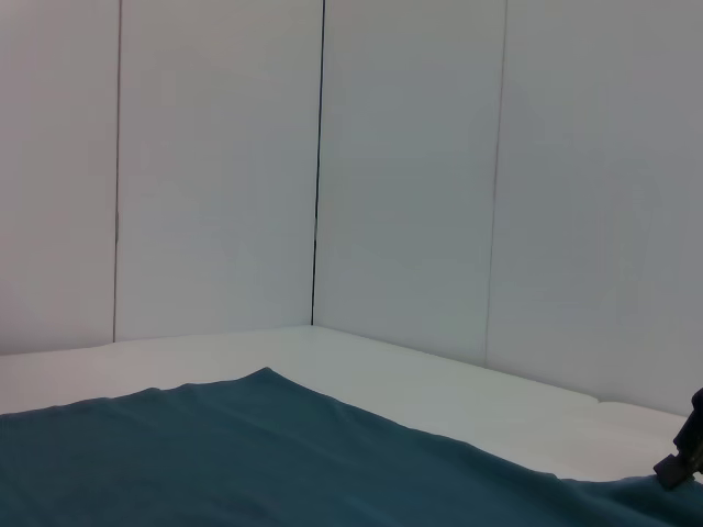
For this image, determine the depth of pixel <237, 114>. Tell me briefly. The distance between the lens and pixel <237, 114> is 113.3 cm.
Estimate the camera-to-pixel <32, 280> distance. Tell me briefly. From the lens, pixel <32, 280> is about 93.2 cm away.
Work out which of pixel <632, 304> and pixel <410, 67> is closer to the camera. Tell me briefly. Between pixel <632, 304> and pixel <410, 67>, the one that comes first in depth is pixel <632, 304>.
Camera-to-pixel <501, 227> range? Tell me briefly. Pixel <501, 227> lies at roughly 98.7 cm from the camera.
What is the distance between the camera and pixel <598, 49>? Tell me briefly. The z-distance from the camera to pixel <598, 49> is 88.1 cm.
